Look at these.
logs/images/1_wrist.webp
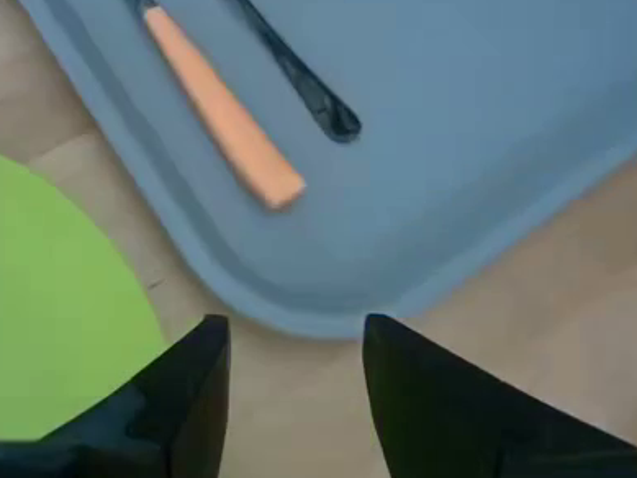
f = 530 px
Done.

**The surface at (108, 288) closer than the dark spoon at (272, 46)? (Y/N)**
Y

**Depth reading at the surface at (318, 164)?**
25.6 cm

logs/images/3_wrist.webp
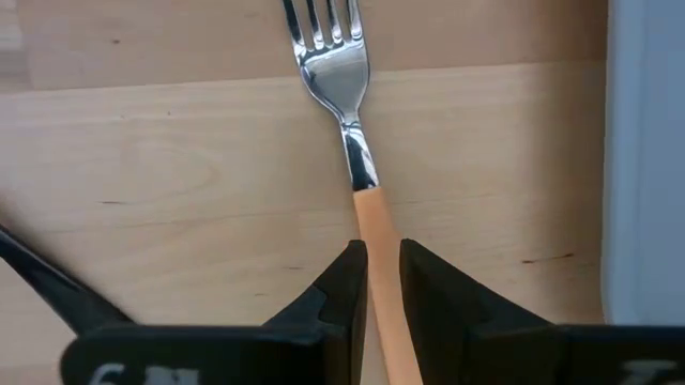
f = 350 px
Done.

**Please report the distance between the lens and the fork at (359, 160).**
12.6 cm

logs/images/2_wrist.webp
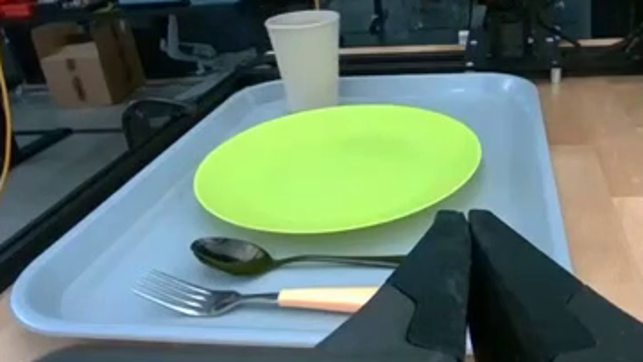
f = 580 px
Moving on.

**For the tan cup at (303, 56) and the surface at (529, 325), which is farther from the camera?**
the tan cup at (303, 56)

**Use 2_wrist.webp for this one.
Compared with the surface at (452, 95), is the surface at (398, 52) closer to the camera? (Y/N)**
N

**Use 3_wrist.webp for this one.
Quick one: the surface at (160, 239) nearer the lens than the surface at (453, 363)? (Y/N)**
N

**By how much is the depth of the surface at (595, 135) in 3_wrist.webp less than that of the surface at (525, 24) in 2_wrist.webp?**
54.0 cm

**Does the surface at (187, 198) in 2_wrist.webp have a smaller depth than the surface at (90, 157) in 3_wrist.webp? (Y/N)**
N

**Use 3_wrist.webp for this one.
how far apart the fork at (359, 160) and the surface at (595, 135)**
9.8 cm

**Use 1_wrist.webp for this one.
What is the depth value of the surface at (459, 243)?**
24.2 cm

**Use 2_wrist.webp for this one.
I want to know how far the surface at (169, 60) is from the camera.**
360.3 cm

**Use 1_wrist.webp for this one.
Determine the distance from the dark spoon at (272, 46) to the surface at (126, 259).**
12.9 cm

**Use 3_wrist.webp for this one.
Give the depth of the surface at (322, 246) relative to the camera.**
13.6 cm

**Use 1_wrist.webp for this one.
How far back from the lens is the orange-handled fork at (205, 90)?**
23.7 cm

